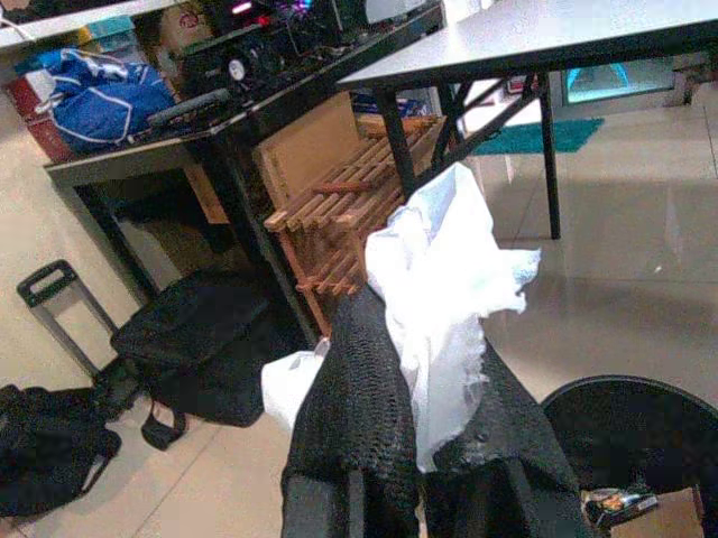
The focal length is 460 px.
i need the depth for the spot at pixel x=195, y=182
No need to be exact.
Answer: It's 108 centimeters away.
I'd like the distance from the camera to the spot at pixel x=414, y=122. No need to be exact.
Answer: About 125 centimeters from the camera.
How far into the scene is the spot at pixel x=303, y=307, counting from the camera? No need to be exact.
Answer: 115 centimeters or so.
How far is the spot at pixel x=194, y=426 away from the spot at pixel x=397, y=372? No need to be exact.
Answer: Roughly 125 centimeters in a straight line.
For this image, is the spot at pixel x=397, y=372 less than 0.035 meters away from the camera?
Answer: Nope.
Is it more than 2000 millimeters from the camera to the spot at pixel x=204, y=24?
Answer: Nope.
